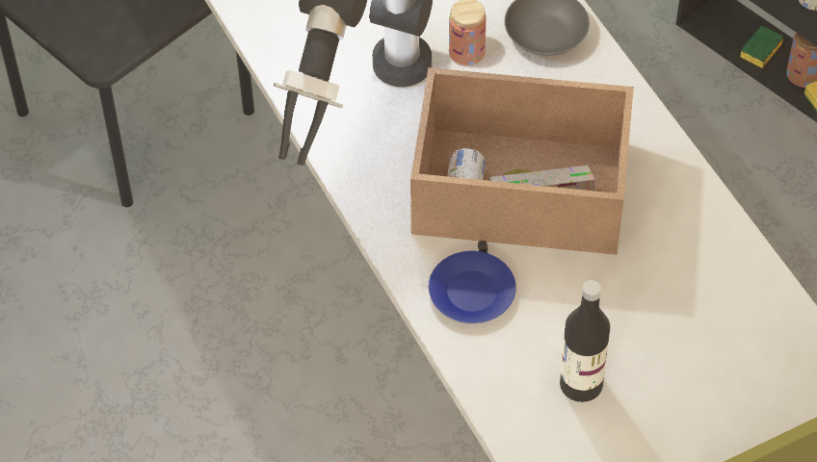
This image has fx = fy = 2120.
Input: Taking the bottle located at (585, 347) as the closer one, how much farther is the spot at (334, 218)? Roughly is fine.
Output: Looks like 1.3m.
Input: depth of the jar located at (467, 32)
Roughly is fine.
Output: Roughly 4.1m.
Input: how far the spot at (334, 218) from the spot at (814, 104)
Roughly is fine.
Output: It's about 1.2m.
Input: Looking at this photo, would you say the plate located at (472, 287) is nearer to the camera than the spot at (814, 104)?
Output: Yes.
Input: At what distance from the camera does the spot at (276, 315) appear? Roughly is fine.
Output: About 4.7m.
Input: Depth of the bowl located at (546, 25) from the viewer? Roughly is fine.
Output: The camera is 4.2m from the bowl located at (546, 25).
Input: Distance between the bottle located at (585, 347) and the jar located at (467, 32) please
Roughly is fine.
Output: 0.8m or so.
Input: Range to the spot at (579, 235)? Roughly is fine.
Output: I'd estimate 3.9m.
